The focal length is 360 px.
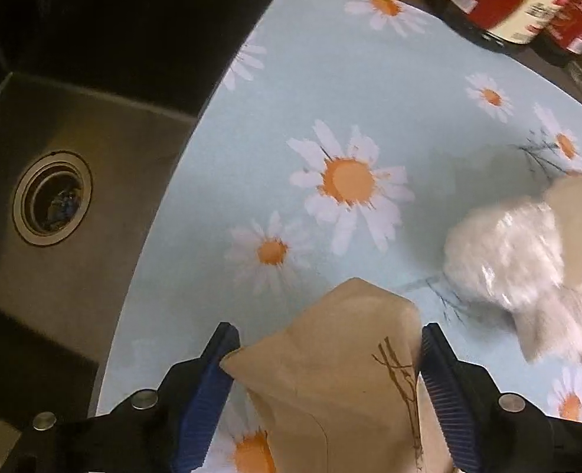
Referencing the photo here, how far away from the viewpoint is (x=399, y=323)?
0.276 feet

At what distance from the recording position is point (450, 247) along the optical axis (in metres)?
0.154

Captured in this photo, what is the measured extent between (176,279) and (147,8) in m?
0.244

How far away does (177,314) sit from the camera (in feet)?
0.483

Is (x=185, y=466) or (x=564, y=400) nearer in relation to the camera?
(x=185, y=466)

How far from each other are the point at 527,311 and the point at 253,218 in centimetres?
13.3

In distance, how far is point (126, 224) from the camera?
1.152ft

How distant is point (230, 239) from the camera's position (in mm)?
160

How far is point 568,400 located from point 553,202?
0.130 m

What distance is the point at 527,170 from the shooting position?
0.200 m

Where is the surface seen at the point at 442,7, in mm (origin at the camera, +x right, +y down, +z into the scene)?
(111, -177, 222)

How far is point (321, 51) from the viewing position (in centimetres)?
19.9

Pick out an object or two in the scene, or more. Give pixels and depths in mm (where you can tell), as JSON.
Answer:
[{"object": "black sink", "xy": [35, 128], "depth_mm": 358}, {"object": "crushed brown paper cup", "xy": [359, 441]}, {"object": "daisy tablecloth", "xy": [347, 93], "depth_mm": 192}]

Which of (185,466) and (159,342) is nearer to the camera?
(185,466)

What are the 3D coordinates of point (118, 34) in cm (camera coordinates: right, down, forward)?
(-17.0, -19.0, 28.1)

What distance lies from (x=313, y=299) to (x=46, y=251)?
32.1 centimetres

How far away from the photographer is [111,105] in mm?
375

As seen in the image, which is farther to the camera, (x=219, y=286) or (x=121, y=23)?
(x=121, y=23)
